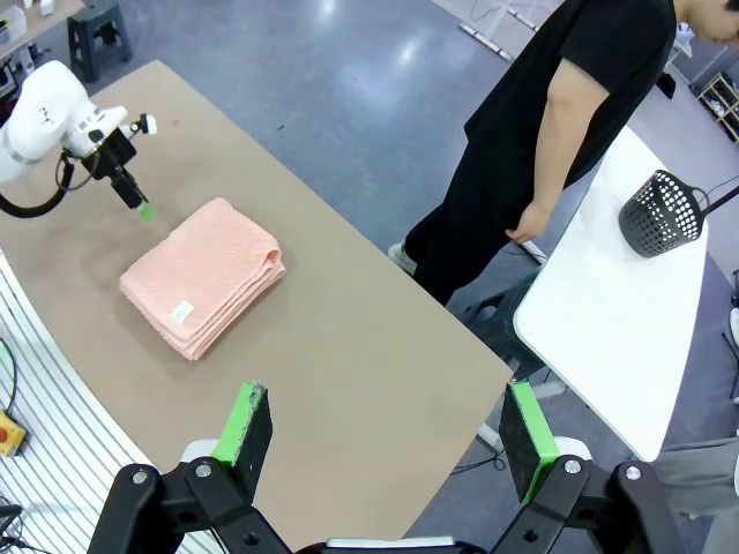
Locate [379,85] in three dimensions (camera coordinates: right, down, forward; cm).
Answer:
(5.0, -117.7, 229.8)

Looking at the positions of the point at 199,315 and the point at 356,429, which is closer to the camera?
the point at 199,315

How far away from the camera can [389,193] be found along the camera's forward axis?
2.003m

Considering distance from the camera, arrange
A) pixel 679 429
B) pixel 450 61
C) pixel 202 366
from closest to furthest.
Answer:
1. pixel 202 366
2. pixel 679 429
3. pixel 450 61

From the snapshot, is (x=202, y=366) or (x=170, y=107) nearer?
(x=202, y=366)

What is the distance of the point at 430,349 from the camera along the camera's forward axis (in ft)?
2.652

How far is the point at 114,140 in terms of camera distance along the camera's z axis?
0.569m

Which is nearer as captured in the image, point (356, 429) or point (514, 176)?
point (356, 429)

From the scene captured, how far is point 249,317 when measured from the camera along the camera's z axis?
0.736 meters

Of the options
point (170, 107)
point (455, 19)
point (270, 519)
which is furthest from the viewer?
point (455, 19)

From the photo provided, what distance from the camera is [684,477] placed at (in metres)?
1.568

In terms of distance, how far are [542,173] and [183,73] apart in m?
2.069

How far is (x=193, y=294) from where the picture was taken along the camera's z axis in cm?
66.7

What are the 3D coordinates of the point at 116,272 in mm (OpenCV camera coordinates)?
(-484, -21, 693)

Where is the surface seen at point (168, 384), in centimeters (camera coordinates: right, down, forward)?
(-35.1, 17.5, 65.1)

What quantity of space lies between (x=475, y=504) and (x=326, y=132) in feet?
6.293

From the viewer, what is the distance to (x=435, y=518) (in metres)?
1.538

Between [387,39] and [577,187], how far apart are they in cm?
162.9

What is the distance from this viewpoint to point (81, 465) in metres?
0.653

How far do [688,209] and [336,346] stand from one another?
3.673ft

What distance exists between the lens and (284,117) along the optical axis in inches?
79.17

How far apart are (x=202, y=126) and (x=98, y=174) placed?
0.335 metres

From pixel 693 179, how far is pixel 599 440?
2786 mm
